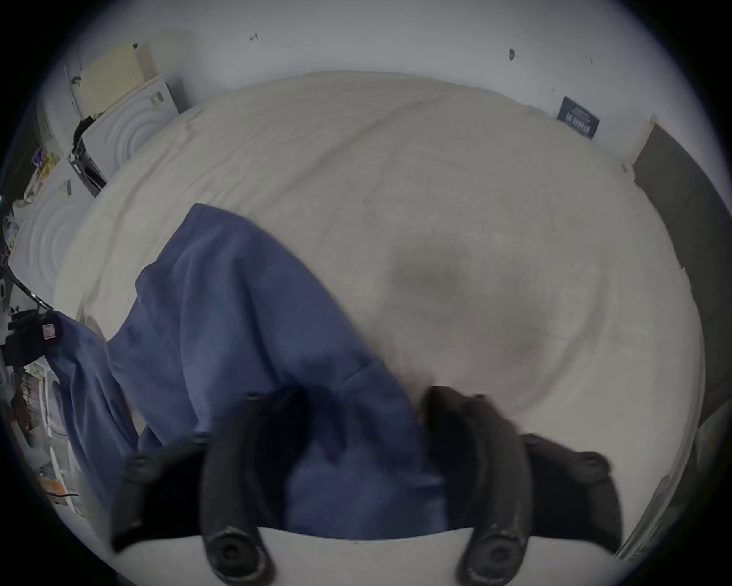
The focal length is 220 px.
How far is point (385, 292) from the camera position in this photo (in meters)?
0.12

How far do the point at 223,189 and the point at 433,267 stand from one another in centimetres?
20.5

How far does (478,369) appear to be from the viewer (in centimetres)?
10.1

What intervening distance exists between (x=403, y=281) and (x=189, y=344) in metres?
0.15

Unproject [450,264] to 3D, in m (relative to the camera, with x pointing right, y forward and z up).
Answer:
(0.052, 0.126, 0.018)

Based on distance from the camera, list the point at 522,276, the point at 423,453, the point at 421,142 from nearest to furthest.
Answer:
the point at 423,453 < the point at 522,276 < the point at 421,142

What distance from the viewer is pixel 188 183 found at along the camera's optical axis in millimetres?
186

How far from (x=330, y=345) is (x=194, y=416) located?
11.7cm

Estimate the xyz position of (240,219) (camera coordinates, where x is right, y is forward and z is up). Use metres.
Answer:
(-0.096, 0.142, 0.056)

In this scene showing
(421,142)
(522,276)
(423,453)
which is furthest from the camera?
(421,142)

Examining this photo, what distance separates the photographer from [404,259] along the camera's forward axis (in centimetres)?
12.8

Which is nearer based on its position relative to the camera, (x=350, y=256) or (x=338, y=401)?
(x=338, y=401)

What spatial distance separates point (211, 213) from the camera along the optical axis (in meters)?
0.15

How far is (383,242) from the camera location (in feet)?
0.44

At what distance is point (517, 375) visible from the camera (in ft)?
0.32

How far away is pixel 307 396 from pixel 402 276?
8.8 cm

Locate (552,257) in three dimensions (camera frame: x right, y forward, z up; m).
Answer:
(0.144, 0.126, 0.028)

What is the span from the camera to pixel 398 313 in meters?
0.12

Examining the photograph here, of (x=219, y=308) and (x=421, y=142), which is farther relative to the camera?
(x=421, y=142)

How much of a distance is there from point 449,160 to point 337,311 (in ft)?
0.57

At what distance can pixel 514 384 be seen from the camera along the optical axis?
0.10 metres

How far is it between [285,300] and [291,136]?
21.0cm
